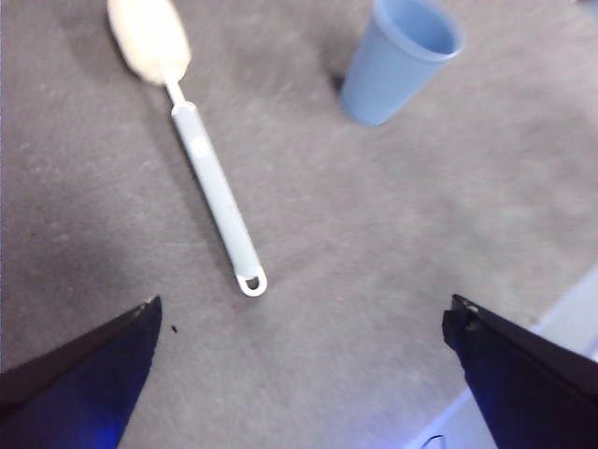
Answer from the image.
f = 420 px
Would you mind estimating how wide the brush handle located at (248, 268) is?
1.9 centimeters.
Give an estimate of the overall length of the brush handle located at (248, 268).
16.8 centimeters.
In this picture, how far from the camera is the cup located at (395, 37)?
34.6 centimeters.
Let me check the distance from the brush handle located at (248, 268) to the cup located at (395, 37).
22.0 centimeters.
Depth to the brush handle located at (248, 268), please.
31.1 centimeters.
